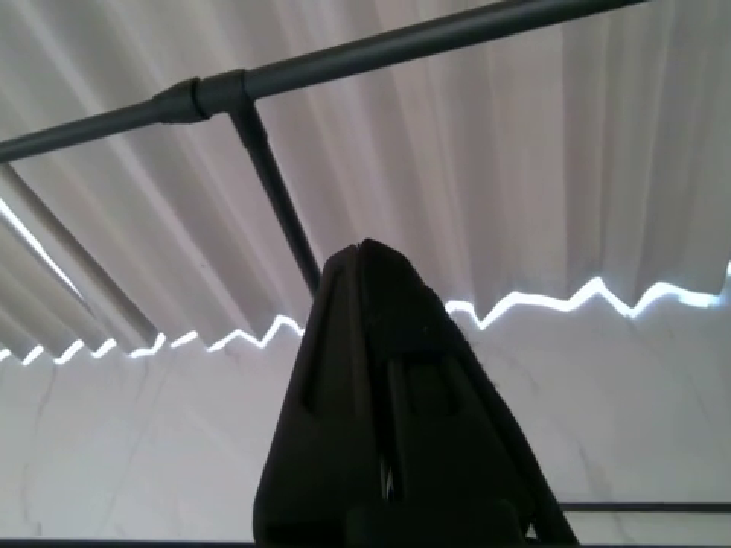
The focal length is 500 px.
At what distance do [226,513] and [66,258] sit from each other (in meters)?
0.899

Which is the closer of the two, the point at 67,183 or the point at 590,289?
the point at 67,183

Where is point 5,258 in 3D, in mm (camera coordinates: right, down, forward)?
(-1158, -52, 1486)

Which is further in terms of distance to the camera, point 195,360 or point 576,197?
point 195,360

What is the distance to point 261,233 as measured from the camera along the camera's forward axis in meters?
1.382

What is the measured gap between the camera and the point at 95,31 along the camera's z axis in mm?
952

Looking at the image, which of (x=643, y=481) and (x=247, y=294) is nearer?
(x=643, y=481)

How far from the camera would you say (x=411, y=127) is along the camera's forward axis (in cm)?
111.2

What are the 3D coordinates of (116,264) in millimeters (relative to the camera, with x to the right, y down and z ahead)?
(-764, -31, 1456)

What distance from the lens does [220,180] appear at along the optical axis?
123.0 cm

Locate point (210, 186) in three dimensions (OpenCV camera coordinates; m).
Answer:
(-0.404, -0.229, 1.261)

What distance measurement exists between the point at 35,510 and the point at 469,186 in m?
1.582

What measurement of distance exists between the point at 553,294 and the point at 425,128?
667mm

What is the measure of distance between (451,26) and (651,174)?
1.026m

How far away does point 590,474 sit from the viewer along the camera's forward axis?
1.200 m

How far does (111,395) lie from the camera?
165.9cm

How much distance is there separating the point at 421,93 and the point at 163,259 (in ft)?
2.850

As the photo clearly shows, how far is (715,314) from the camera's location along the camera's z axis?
4.578 ft

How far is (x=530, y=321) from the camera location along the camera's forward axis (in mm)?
1493

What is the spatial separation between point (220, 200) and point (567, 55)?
33.81 inches

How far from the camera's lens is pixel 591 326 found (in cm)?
144.1
